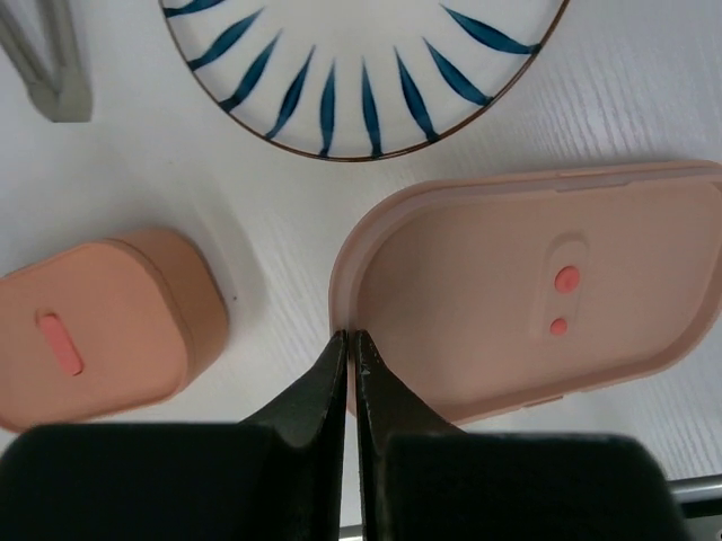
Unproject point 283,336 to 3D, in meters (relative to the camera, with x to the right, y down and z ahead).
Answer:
(-0.049, 0.040, 0.283)

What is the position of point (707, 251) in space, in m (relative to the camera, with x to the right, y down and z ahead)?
(0.160, -0.010, 0.202)

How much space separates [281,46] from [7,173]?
0.224 meters

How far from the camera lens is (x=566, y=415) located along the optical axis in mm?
248

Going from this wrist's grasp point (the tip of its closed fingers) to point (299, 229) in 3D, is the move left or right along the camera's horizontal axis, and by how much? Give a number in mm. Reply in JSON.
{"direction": "left", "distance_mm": 32}

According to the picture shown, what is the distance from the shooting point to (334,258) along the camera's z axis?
0.258m

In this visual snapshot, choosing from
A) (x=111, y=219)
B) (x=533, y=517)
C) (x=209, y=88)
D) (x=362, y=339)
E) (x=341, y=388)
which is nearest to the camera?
(x=533, y=517)

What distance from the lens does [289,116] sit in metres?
0.234

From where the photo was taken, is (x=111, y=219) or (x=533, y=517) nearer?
(x=533, y=517)

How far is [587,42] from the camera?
0.194 m

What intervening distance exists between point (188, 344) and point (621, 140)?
9.62 inches

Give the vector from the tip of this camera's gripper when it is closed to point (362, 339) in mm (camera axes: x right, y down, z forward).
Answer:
(4, -1, -21)

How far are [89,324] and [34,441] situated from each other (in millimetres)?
265

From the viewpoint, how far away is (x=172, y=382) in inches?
10.12

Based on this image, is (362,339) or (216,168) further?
(216,168)

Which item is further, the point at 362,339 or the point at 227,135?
the point at 227,135

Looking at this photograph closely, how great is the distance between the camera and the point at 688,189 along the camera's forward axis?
0.187 m

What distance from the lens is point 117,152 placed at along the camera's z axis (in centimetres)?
27.7

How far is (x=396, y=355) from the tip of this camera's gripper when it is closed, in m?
0.034

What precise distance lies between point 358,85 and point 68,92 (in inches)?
7.34

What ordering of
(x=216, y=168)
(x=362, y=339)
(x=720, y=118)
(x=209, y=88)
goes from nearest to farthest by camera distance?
(x=362, y=339), (x=720, y=118), (x=209, y=88), (x=216, y=168)

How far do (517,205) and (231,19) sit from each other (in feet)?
0.587

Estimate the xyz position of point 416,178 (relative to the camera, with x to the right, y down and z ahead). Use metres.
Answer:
(0.029, -0.050, 0.232)

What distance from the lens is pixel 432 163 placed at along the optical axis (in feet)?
0.746

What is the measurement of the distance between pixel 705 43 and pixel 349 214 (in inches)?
6.93

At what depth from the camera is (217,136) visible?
25.6 cm

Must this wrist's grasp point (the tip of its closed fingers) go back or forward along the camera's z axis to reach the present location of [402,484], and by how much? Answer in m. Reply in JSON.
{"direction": "back", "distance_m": 0.115}
